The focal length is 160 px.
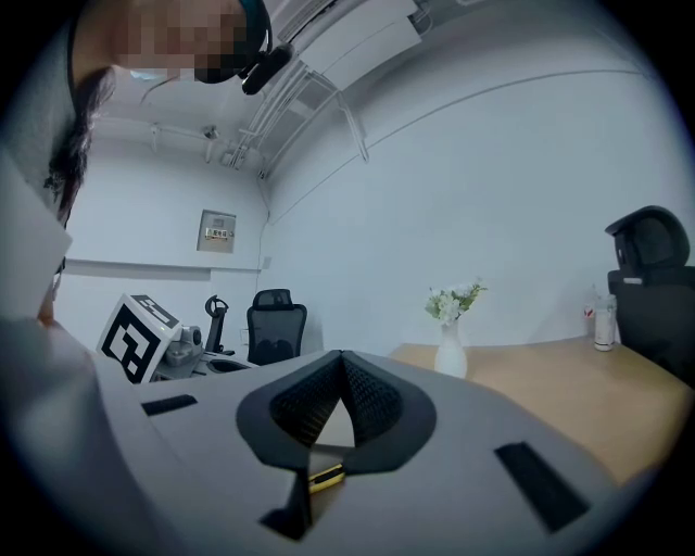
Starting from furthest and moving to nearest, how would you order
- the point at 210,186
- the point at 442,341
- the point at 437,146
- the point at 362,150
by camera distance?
the point at 210,186 > the point at 362,150 > the point at 437,146 > the point at 442,341

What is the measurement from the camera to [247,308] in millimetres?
1978

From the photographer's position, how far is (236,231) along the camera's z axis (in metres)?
1.977

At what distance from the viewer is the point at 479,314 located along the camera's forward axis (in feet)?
2.034

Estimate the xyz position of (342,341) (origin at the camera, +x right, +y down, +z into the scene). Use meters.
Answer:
(-0.006, 0.539, 1.213)

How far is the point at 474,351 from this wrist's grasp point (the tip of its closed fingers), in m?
0.805

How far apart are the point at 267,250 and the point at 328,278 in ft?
4.356

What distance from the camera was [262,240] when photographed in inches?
87.40

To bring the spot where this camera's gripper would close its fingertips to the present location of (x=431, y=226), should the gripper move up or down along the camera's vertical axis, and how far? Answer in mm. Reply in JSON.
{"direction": "up", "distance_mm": 300}

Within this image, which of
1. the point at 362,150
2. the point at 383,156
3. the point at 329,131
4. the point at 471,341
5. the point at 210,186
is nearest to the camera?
the point at 471,341

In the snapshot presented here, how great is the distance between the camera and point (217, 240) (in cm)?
179.5

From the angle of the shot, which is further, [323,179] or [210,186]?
[210,186]

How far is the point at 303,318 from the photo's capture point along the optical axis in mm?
1244

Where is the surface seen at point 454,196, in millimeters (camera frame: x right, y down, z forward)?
(574, -396, 703)

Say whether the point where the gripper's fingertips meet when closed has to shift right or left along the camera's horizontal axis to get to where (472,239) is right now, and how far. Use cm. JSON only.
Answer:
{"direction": "right", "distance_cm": 62.5}

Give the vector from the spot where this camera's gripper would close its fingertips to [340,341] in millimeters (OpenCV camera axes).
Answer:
(-16, 492, 1120)

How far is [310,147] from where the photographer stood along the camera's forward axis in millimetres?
1632

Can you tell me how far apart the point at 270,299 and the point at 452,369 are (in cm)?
128.9

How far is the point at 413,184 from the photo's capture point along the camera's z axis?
86.0cm

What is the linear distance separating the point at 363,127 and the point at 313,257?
1.251 metres

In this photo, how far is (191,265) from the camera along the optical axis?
1539 mm

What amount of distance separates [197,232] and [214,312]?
4.134 feet

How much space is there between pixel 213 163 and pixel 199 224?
3.254 feet

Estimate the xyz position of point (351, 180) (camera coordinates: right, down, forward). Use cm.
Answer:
(6.4, -72.9, 119.6)

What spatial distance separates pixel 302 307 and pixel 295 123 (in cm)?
229.3

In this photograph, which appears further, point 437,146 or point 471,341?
point 437,146

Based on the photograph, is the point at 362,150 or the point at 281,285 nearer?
the point at 362,150
